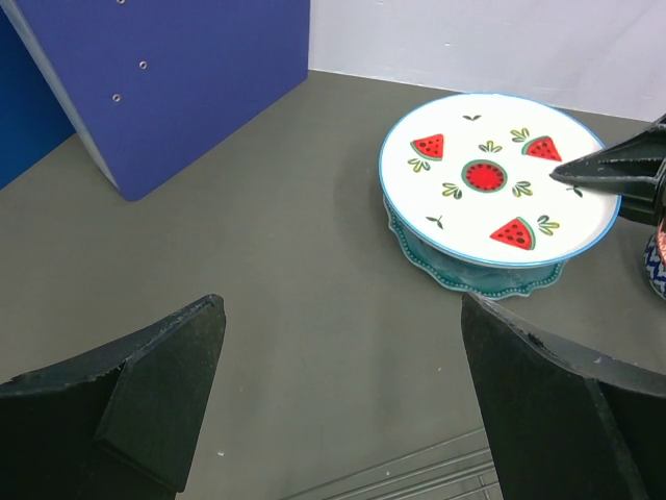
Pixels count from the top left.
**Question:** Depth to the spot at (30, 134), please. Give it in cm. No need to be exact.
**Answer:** 41 centimetres

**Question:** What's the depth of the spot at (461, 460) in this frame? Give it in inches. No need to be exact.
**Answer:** 13 inches

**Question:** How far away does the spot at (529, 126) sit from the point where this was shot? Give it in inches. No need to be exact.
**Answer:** 15 inches

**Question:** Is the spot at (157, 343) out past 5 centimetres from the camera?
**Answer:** yes

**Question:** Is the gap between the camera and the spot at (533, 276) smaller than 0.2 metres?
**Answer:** no

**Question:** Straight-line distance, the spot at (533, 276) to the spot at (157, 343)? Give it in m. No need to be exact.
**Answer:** 0.38 metres

